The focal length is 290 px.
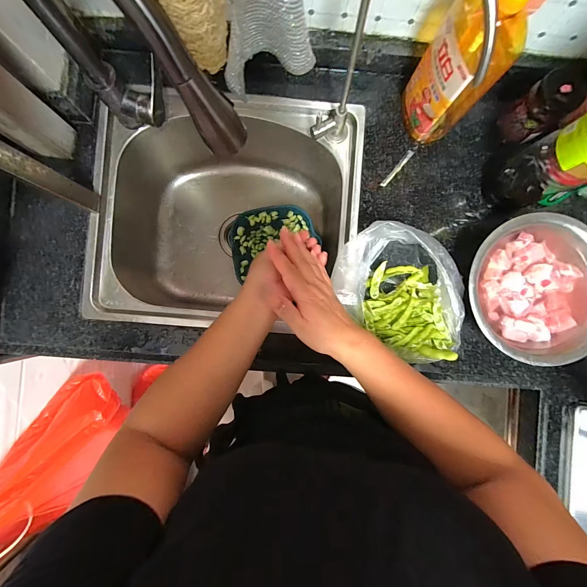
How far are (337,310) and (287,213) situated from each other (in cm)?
35.1

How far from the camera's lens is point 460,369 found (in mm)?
510

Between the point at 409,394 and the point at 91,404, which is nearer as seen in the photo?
the point at 409,394

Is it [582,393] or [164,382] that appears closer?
[164,382]

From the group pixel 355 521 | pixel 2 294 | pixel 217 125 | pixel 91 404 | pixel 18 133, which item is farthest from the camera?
pixel 91 404

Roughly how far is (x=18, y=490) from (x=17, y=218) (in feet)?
1.474

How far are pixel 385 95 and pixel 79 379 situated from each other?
2.778ft

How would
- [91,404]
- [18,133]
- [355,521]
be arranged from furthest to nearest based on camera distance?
[91,404], [18,133], [355,521]

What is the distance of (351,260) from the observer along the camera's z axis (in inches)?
18.72

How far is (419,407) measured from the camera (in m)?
0.317

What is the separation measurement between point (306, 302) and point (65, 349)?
432 millimetres

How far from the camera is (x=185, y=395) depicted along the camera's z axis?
1.054 feet

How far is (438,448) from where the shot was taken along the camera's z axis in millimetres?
300

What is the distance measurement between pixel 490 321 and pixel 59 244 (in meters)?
0.727

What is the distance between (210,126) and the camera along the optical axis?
310 mm

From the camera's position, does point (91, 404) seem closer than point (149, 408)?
No

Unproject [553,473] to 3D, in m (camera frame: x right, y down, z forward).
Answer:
(0.452, 0.314, 0.517)

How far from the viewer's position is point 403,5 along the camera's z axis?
0.422 metres

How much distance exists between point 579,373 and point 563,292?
15.9cm

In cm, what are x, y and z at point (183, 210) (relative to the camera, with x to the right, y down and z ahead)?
(-25.7, -19.4, 69.0)

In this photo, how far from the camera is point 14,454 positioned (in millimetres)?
520

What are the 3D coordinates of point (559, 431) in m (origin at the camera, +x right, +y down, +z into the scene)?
(0.462, 0.240, 0.517)

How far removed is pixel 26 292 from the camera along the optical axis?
487mm
